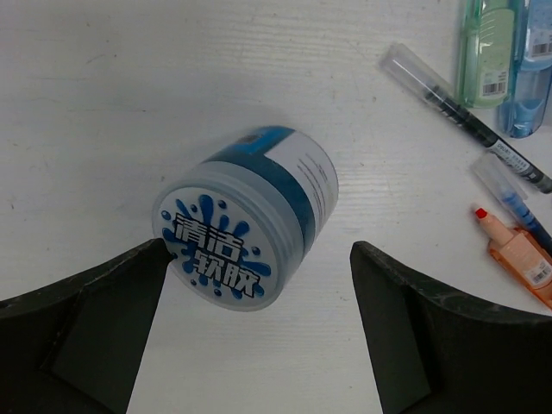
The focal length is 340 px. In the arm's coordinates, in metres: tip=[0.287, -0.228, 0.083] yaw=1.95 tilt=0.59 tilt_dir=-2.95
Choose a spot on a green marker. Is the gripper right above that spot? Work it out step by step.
Green marker: pixel (486, 59)
Spot straight below the gripper: (257, 248)
Error right in the image ≈ 0.128 m
Error up in the image ≈ 0.084 m
Image right, in the arm's axes = (cos(yaw), sin(yaw)) = (cos(1.95), sin(1.95)) = (-0.370, 0.929)
Image up, in the arm's axes = (-sin(yaw), cos(yaw)) = (-0.929, -0.370)
Move = error right × image right + error up × image up = 0.128 × (-0.370, 0.929) + 0.084 × (-0.929, -0.370) = (-0.125, 0.088) m
New position = tip + move = (0.287, -0.228) + (-0.125, 0.088) = (0.162, -0.140) m
Distance to move = √((-0.125)² + 0.088²) = 0.153 m
Lined up (within 0.02 m)? 0.153 ≥ 0.02, so no
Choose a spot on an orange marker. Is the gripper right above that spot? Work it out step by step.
Orange marker: pixel (512, 247)
Spot straight below the gripper: (257, 248)
Error right in the image ≈ 0.175 m
Error up in the image ≈ -0.030 m
Image right, in the arm's axes = (cos(yaw), sin(yaw)) = (cos(1.95), sin(1.95)) = (-0.370, 0.929)
Image up, in the arm's axes = (-sin(yaw), cos(yaw)) = (-0.929, -0.370)
Move = error right × image right + error up × image up = 0.175 × (-0.370, 0.929) + (-0.030) × (-0.929, -0.370) = (-0.037, 0.174) m
New position = tip + move = (0.287, -0.228) + (-0.037, 0.174) = (0.250, -0.054) m
Distance to move = √((-0.037)² + 0.174²) = 0.178 m
Lined up (within 0.02 m)? 0.178 ≥ 0.02, so no
